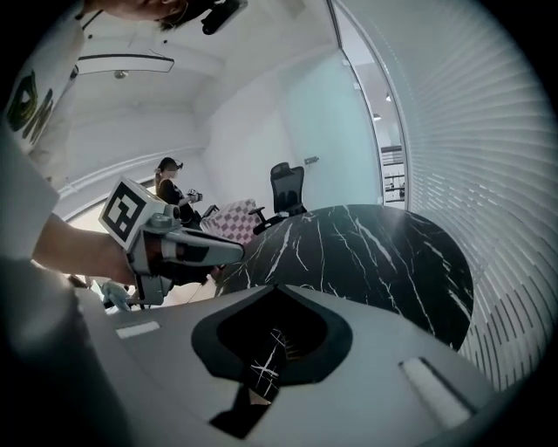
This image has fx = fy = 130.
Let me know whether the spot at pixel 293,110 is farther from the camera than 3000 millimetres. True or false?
False.
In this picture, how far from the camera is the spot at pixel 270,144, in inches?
About 75.1 inches.
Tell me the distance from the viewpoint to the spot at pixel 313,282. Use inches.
About 12.0 inches.
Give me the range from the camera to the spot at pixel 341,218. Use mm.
About 566 millimetres.
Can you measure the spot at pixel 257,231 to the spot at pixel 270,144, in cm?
About 137.4 centimetres.
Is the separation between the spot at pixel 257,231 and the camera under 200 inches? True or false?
True.
